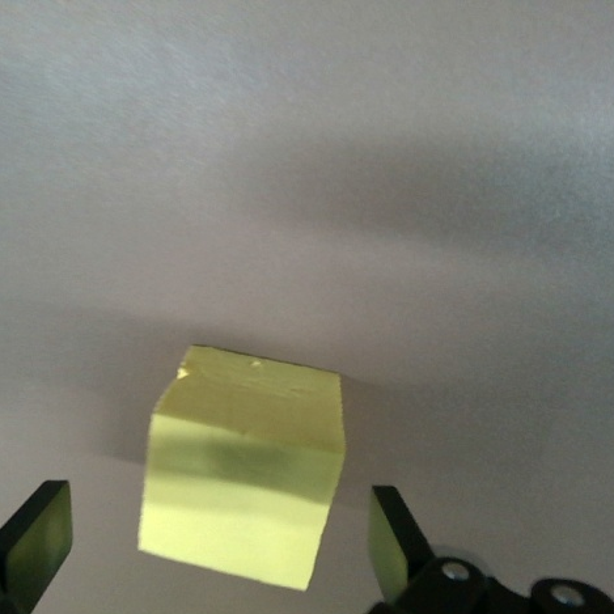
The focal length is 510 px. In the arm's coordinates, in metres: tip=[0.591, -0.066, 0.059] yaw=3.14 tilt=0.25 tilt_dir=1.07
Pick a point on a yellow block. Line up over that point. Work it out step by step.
Yellow block: at (246, 437)
Spot straight below the gripper: (223, 502)
Error right in the image ~ 0.009 m
Error up in the image ~ 0.025 m
Image right, in the arm's axes = (cos(yaw), sin(yaw)) = (cos(3.14), sin(3.14)) = (-1.000, 0.002)
Image up, in the arm's axes = (-sin(yaw), cos(yaw)) = (-0.002, -1.000)
Move = error right * image right + error up * image up = 0.009 * (-1.000, 0.002) + 0.025 * (-0.002, -1.000) = (-0.009, -0.025) m
Goal = tip + move = (0.591, -0.066) + (-0.009, -0.025) = (0.582, -0.091) m
Distance to move = sqrt((-0.009)**2 + (-0.025)**2) = 0.027 m
Already lined up (within 0.02 m)? 0.027 >= 0.02, so no
